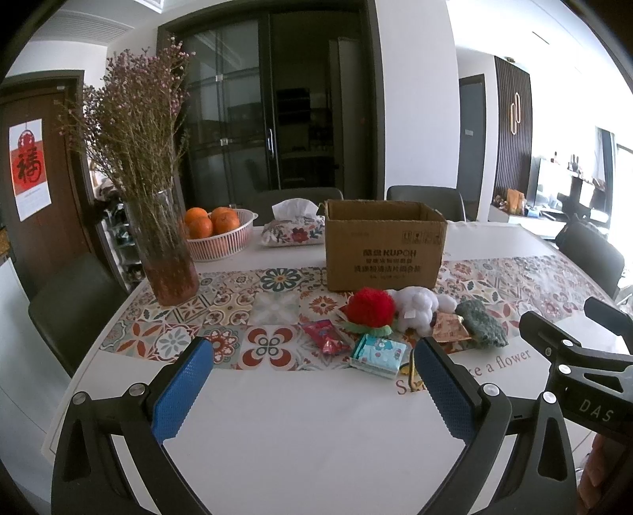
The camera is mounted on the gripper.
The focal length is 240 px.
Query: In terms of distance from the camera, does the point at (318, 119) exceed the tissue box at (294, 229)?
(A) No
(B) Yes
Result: B
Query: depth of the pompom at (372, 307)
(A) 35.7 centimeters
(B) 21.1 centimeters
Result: A
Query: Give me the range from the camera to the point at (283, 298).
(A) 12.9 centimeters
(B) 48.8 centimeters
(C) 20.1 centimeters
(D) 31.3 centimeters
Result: B
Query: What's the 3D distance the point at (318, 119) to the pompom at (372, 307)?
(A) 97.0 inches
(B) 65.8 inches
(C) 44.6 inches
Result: B
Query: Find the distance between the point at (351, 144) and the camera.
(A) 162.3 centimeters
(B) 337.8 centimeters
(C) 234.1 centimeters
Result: A
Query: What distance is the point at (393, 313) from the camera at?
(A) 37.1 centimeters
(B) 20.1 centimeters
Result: A
